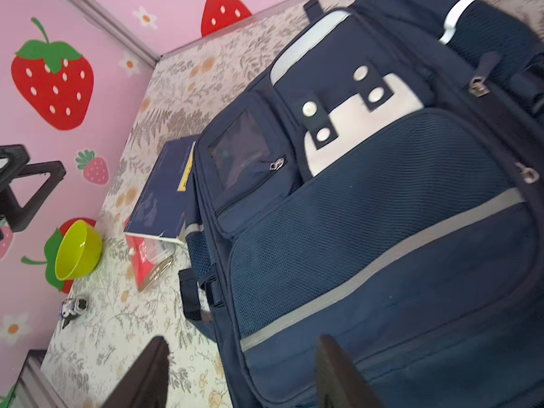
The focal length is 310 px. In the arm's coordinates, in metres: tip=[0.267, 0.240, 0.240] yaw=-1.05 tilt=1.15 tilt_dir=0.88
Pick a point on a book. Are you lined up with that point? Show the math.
Book: at (157, 220)
Going straight down, the gripper lands at: (373, 366)
Gap right in the picture: about -0.317 m
Gap up in the picture: about 0.205 m
Picture right, in the arm's axes = (cos(yaw), sin(yaw)) = (cos(-1.05), sin(-1.05)) = (0.498, -0.867)
Picture up, in the arm's axes = (-sin(yaw), cos(yaw)) = (0.867, 0.498)
Move = gap right * picture right + gap up * picture up = -0.317 * (0.498, -0.867) + 0.205 * (0.867, 0.498) = (0.020, 0.377) m
Target = tip + move = (0.267, 0.240) + (0.020, 0.377) = (0.287, 0.617) m
Length of the move = sqrt(0.020^2 + 0.377^2) = 0.378 m
Lined up (within 0.02 m)? 0.378 >= 0.02, so no
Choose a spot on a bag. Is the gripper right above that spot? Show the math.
Bag: at (432, 211)
Going straight down, the gripper lands at: (373, 366)
Gap right in the picture: about 0.056 m
Gap up in the picture: about 0.083 m
Picture right, in the arm's axes = (cos(yaw), sin(yaw)) = (cos(-1.05), sin(-1.05)) = (0.498, -0.867)
Picture up, in the arm's axes = (-sin(yaw), cos(yaw)) = (0.867, 0.498)
Move = gap right * picture right + gap up * picture up = 0.056 * (0.498, -0.867) + 0.083 * (0.867, 0.498) = (0.100, -0.007) m
Target = tip + move = (0.267, 0.240) + (0.100, -0.007) = (0.367, 0.233) m
Length of the move = sqrt(0.100^2 + (-0.007)^2) = 0.100 m
Lined up (within 0.02 m)? 0.100 >= 0.02, so no
